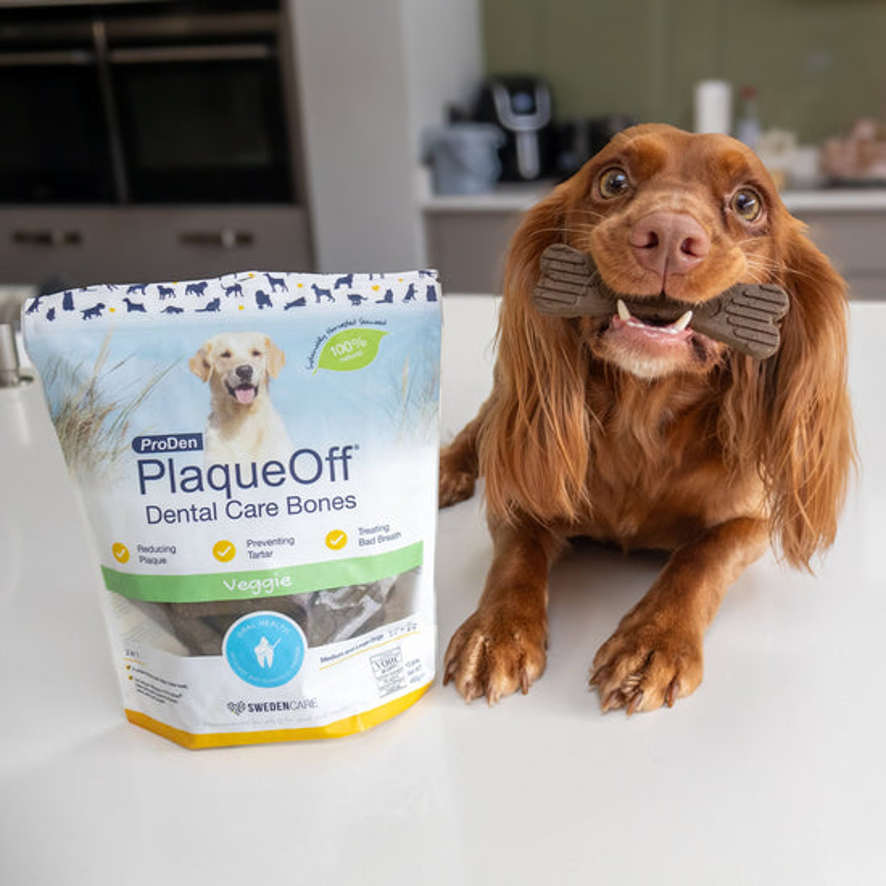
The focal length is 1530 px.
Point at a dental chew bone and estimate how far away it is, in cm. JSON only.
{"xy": [709, 318], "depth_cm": 79.1}
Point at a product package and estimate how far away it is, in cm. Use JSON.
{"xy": [255, 493], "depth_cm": 72.8}
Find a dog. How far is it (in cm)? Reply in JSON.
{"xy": [653, 414], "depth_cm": 86.7}
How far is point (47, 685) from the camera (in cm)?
81.5
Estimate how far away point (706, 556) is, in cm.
87.1
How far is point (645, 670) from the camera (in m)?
0.79
